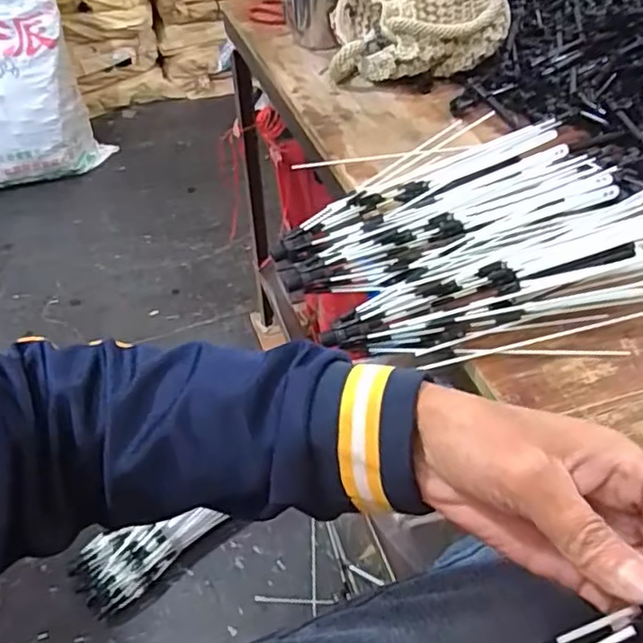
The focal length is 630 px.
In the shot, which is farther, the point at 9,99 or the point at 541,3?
the point at 9,99

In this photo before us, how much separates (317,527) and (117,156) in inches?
53.25

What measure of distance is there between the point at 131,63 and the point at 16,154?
53.3 cm

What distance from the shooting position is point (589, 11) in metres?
0.812

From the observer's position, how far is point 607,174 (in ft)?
1.752

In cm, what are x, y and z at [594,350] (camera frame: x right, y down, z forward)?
(20.7, 2.1, 47.7)

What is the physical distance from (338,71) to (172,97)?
1.581 metres

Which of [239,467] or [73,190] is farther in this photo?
[73,190]

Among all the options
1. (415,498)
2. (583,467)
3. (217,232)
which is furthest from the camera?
(217,232)

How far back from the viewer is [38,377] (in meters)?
0.350

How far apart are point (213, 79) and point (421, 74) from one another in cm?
153.4

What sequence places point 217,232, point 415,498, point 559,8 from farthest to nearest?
point 217,232 → point 559,8 → point 415,498

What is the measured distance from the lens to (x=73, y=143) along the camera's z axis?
1793 millimetres

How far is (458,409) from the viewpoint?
0.283 meters

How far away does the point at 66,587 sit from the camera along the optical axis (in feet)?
3.635

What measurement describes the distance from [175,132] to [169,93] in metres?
0.239

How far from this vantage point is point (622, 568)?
0.236 meters

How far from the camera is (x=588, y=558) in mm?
243

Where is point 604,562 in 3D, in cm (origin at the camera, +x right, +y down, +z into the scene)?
(10.5, 8.9, 23.9)

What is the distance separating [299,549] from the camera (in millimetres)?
1123

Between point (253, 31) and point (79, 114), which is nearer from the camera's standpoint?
point (253, 31)

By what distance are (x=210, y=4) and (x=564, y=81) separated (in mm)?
1630

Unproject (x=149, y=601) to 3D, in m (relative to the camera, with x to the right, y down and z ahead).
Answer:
(-0.283, 0.459, 1.082)
